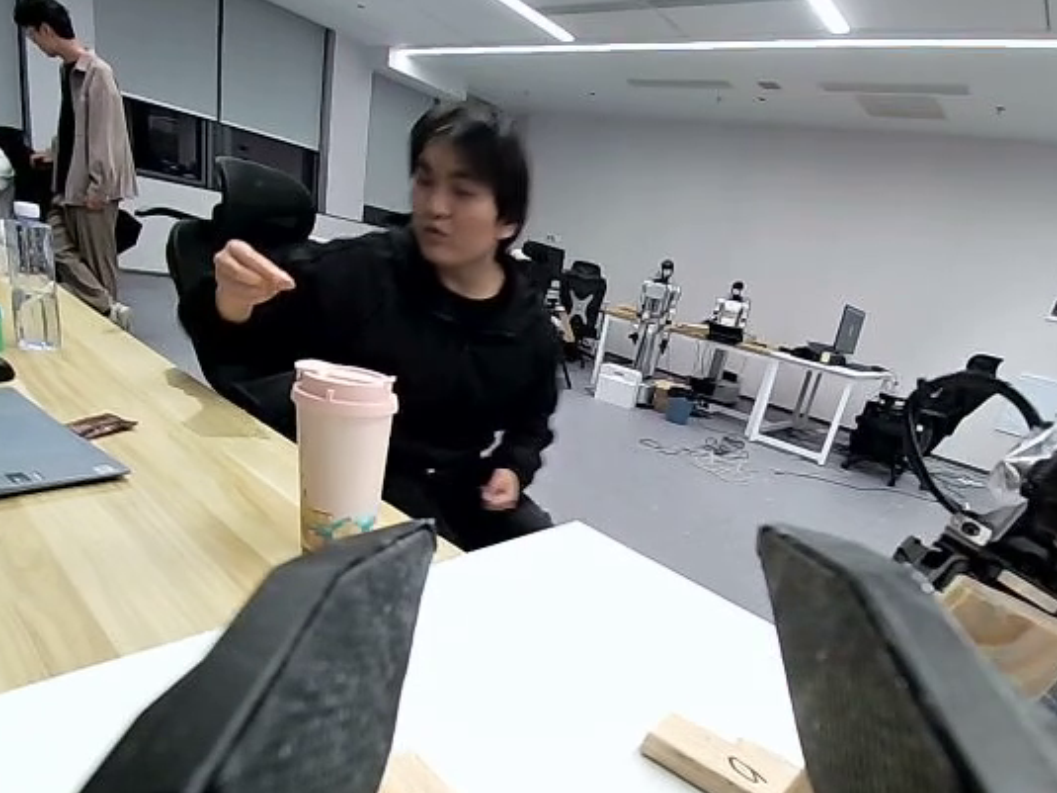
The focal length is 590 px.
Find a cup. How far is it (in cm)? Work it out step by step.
Position in the image: (346, 406)
Endpoints: (299, 455), (386, 455)
Size in pixels = 386 - 299 = 87 px
Physical size: about 6.2 cm
Depth = focal length * physical size / size in pixels = 590 * 6.2 / 87 = 42.0 cm
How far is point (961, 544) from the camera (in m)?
0.24
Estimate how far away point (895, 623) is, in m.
0.06
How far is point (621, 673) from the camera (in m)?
0.46
